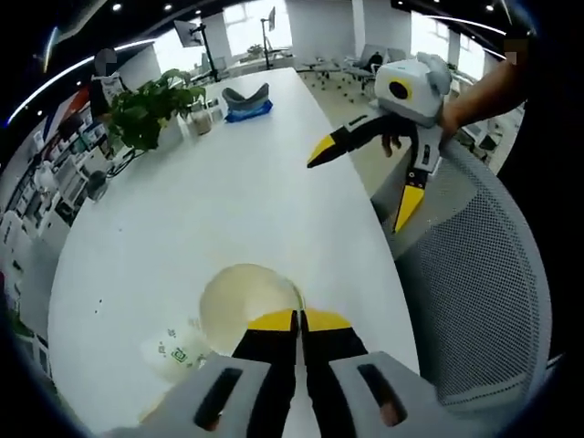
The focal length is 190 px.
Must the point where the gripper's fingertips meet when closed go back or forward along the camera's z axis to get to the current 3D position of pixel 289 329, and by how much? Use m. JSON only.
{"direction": "back", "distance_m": 0.037}

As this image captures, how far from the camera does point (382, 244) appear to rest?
0.275 metres

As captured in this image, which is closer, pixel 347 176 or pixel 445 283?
pixel 445 283

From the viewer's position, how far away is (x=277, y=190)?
365mm

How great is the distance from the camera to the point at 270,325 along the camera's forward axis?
0.090 m

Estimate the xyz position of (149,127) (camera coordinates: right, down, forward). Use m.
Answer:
(-0.477, -0.296, 0.436)

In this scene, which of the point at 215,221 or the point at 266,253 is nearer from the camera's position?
the point at 266,253

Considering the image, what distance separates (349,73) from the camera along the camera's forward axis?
241.6cm

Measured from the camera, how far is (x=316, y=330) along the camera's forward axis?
0.084 m

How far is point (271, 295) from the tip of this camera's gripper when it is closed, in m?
0.014

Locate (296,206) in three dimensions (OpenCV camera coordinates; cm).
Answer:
(-0.1, -2.1, 33.5)

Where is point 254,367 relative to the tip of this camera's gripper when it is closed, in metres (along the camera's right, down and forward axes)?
(-0.013, 0.003, -0.071)

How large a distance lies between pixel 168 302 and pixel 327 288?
25.2cm

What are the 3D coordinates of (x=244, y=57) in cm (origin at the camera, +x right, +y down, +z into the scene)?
(-105.1, -322.2, 276.4)

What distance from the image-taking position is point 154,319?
8.70 inches

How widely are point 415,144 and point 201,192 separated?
0.405m

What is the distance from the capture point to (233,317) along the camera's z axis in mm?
120

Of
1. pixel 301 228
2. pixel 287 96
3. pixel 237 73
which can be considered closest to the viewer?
pixel 301 228

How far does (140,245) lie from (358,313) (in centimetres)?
43.2

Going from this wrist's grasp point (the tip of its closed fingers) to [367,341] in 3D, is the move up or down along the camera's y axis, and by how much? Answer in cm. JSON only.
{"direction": "down", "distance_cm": 10.3}

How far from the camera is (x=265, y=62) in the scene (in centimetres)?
235.4

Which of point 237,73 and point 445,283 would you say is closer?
point 445,283

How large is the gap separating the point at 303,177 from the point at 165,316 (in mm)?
360

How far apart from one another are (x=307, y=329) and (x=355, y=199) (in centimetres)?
28.2

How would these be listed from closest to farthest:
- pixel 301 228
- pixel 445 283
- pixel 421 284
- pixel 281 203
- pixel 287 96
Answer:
pixel 445 283, pixel 421 284, pixel 301 228, pixel 281 203, pixel 287 96

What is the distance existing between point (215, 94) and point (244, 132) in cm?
80.0

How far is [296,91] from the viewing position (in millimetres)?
762
